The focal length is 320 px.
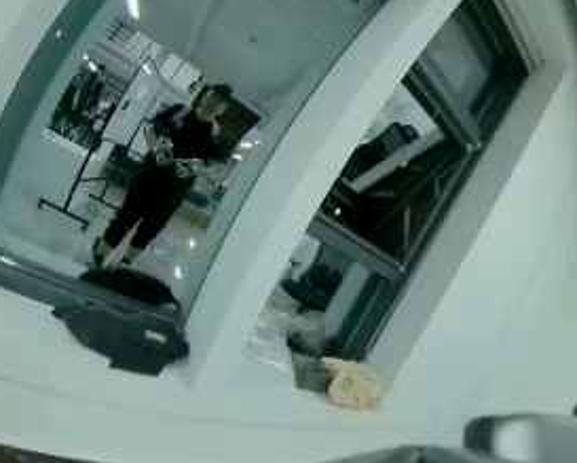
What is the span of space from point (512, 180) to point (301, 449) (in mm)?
1472

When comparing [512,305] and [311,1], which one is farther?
[311,1]

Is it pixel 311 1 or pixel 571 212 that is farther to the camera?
pixel 311 1

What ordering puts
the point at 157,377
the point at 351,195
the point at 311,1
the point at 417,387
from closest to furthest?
the point at 157,377
the point at 417,387
the point at 351,195
the point at 311,1

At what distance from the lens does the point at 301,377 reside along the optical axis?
1.172 metres

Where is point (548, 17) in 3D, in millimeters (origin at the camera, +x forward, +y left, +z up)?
(1074, -1101, 1104)

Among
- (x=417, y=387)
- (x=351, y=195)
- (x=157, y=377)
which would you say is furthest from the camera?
(x=351, y=195)

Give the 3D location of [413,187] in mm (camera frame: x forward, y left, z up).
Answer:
(1593, -634, 250)

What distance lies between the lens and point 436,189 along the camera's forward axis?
4.798ft

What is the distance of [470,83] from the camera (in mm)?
1539

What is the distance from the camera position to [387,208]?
169.5cm

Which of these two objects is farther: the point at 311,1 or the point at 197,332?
the point at 311,1

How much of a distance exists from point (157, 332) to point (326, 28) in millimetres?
3031

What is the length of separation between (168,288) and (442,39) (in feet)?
5.629

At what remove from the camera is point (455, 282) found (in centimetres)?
120.6

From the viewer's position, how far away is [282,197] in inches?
35.55

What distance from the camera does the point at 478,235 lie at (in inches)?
46.97

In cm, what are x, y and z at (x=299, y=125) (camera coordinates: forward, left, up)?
(107.6, -2.5, 34.8)

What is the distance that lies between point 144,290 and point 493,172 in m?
1.565

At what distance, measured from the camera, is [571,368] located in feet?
4.964

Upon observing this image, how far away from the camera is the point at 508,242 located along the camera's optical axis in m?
1.297

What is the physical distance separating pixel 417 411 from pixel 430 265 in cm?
76.7

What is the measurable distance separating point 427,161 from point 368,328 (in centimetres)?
93.9
